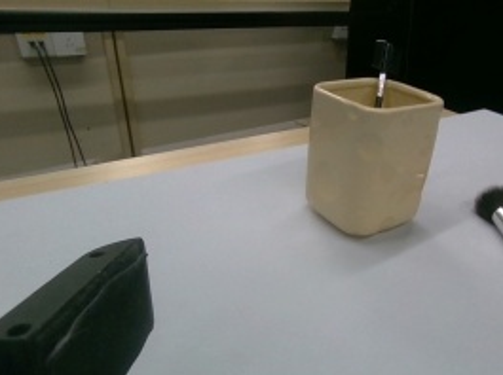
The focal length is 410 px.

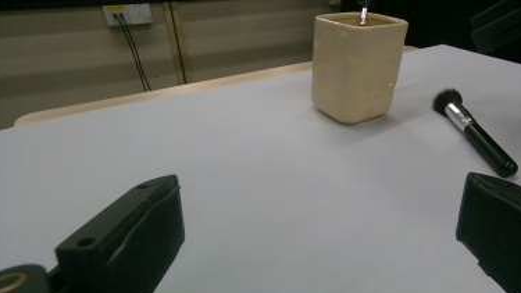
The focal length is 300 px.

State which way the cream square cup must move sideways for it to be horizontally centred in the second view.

left

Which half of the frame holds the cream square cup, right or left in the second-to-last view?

right

